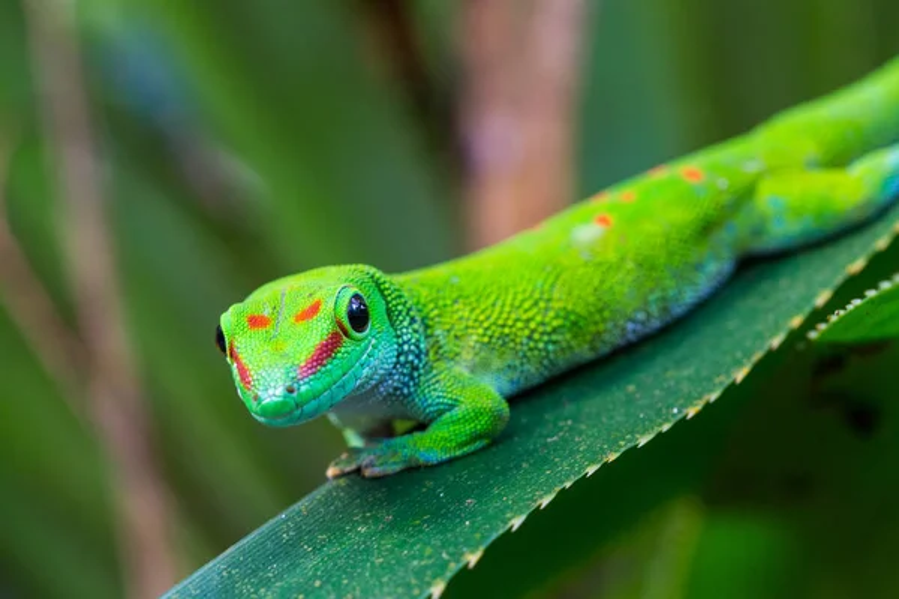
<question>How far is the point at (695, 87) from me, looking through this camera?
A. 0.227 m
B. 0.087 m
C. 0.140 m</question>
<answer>A.</answer>
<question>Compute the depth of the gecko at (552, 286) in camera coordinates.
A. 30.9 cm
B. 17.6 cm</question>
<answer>B.</answer>
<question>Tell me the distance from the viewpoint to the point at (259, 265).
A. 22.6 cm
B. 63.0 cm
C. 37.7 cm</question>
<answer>A.</answer>
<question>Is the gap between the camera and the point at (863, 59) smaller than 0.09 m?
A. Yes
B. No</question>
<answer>B.</answer>
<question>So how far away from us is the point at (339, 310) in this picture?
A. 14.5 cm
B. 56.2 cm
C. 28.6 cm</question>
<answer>A.</answer>
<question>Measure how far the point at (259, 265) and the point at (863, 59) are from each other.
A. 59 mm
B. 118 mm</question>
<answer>B.</answer>
